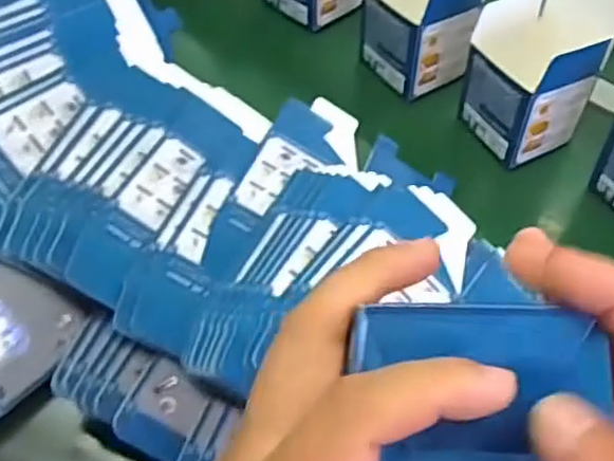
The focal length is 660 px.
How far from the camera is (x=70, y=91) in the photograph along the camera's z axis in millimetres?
501

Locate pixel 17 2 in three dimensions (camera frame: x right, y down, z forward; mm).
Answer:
(-211, -171, 517)

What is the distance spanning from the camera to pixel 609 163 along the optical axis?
531 mm

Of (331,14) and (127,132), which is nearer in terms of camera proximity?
(127,132)

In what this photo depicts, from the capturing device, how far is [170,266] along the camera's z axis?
17.69 inches

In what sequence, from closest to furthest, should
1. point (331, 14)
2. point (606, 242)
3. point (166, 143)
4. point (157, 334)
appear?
1. point (157, 334)
2. point (166, 143)
3. point (606, 242)
4. point (331, 14)

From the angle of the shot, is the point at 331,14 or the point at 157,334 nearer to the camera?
the point at 157,334

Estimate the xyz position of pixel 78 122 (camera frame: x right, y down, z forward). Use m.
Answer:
(-0.158, -0.079, 0.497)

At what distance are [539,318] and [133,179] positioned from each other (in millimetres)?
330

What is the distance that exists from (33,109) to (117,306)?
160 millimetres

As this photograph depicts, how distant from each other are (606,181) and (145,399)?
395 millimetres

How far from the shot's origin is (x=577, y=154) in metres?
0.603

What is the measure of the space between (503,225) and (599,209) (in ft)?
0.375

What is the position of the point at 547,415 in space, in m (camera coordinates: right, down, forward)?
(0.071, 0.054, 0.192)

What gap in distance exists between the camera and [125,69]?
523 millimetres

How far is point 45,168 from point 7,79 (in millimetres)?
75

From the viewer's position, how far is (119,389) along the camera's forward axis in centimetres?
43.8

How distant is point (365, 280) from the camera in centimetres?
22.0

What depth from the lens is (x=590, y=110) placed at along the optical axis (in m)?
0.578

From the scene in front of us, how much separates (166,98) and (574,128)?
0.353 m

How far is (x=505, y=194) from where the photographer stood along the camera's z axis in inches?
25.34

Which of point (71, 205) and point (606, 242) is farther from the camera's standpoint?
point (606, 242)

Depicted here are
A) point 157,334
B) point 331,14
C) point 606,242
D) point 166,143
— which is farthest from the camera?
point 331,14
